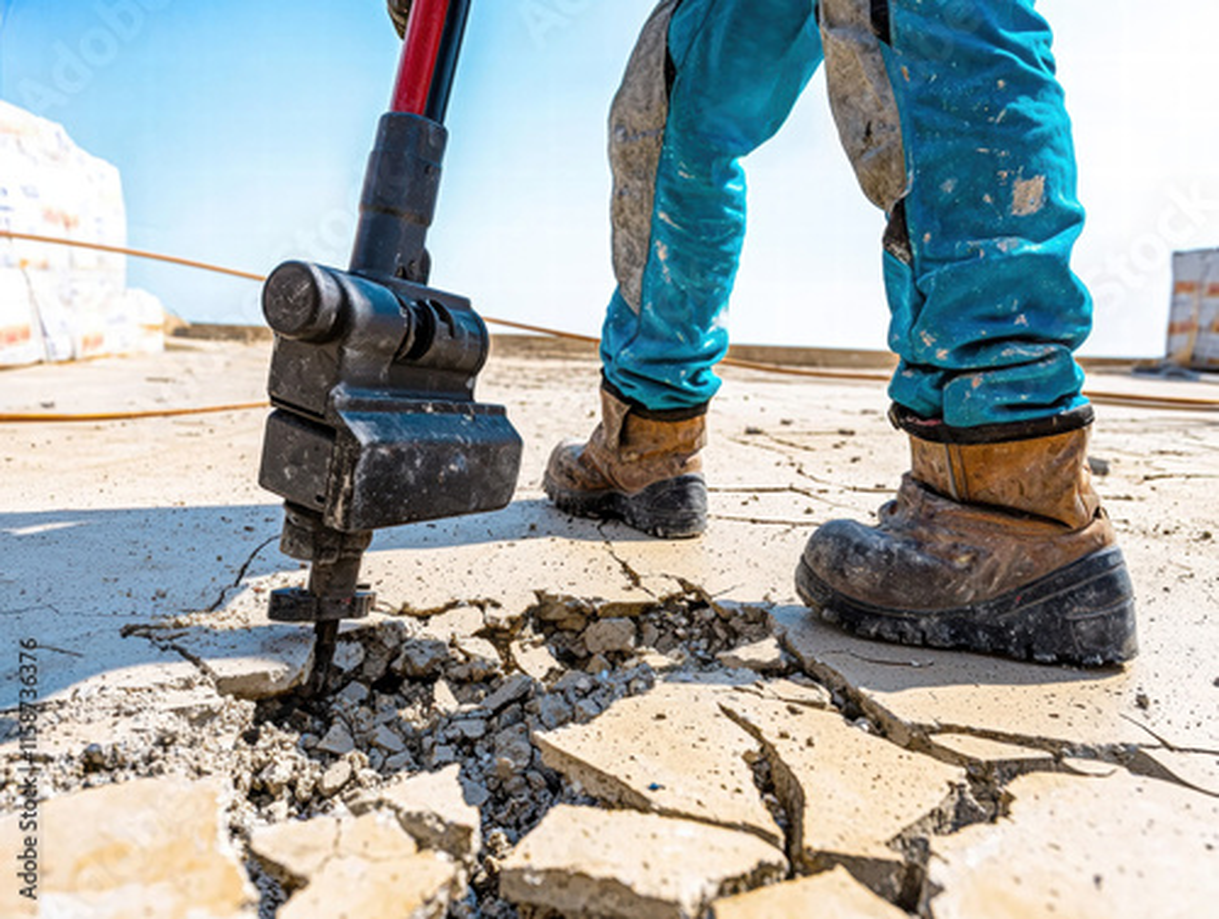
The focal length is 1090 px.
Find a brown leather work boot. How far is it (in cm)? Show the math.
Location: (983, 549)
Endpoints: (803, 557), (1120, 549)
Apparent size = sqrt((1120 - 803)^2 + (557 - 549)^2) = 317 px
Physical size ≈ 27.3 cm
Distance = focal length * physical size / apparent size = 1090 * 27.3 / 317 = 93.9 cm
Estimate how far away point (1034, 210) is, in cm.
88.1
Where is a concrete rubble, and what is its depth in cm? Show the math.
Location: (849, 791)
Endpoints: (725, 703), (925, 837)
Apparent size = sqrt((925 - 725)^2 + (837 - 703)^2) = 241 px
Physical size ≈ 16.4 cm
Distance = focal length * physical size / apparent size = 1090 * 16.4 / 241 = 74.2 cm
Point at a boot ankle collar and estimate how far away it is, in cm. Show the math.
Location: (991, 430)
Endpoints: (895, 427), (1091, 425)
Apparent size = sqrt((1091 - 895)^2 + (427 - 425)^2) = 196 px
Physical size ≈ 17.1 cm
Distance = focal length * physical size / apparent size = 1090 * 17.1 / 196 = 95.1 cm
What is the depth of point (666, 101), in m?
1.253
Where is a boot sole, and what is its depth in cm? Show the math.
Location: (1008, 620)
Endpoints: (800, 598), (1134, 620)
Apparent size = sqrt((1134 - 800)^2 + (620 - 598)^2) = 335 px
Physical size ≈ 28.5 cm
Distance = focal length * physical size / apparent size = 1090 * 28.5 / 335 = 92.7 cm
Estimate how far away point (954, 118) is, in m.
0.890
